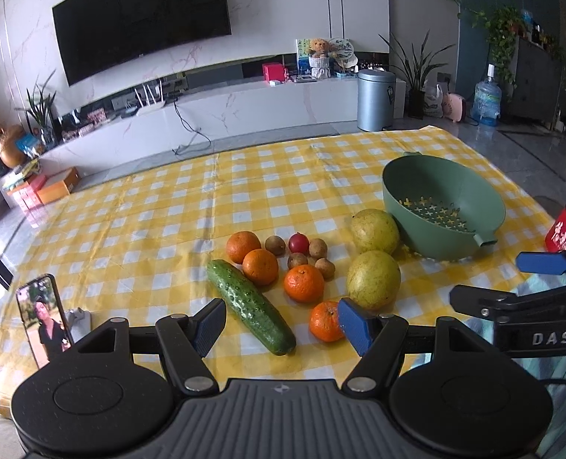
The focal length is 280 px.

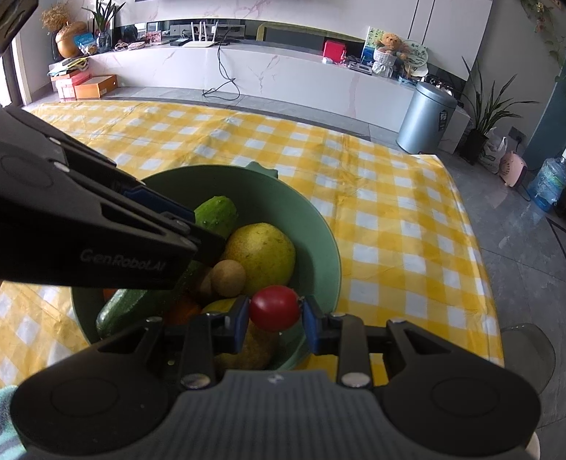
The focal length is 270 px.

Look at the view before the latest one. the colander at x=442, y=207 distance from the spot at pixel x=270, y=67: 167 centimetres
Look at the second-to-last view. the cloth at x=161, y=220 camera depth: 47 centimetres
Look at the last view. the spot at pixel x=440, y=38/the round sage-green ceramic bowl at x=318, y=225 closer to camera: The round sage-green ceramic bowl at x=318, y=225
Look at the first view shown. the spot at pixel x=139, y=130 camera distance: 157 centimetres
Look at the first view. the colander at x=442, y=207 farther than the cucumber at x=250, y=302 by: 14 centimetres
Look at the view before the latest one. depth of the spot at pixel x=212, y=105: 160 centimetres
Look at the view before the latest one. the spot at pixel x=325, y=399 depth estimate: 5 centimetres
